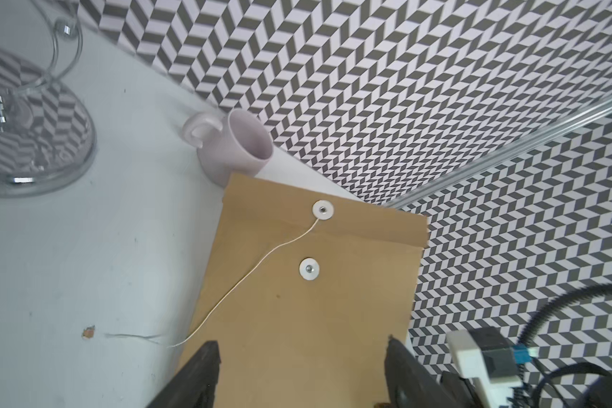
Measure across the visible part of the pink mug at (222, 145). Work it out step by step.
Actual span ≈ 12.5 cm
Edges: (199, 160), (261, 122)
Span in pixels = sqrt((261 - 199)^2 + (160 - 122)^2) = 73 px
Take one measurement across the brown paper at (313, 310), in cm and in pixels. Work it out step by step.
Actual span ≈ 23.9 cm
Edges: (203, 285), (406, 331)
Span in pixels = sqrt((406 - 203)^2 + (331 - 285)^2) = 208 px
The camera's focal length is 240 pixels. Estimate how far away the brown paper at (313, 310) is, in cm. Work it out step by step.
Depth = focal length * actual span / span in pixels = 240 * 23.9 / 208 = 27.6 cm
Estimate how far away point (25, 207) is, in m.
0.240
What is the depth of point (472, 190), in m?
0.755
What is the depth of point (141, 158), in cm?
34.7
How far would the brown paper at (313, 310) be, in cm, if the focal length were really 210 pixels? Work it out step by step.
Depth = focal length * actual span / span in pixels = 210 * 23.9 / 208 = 24.1 cm
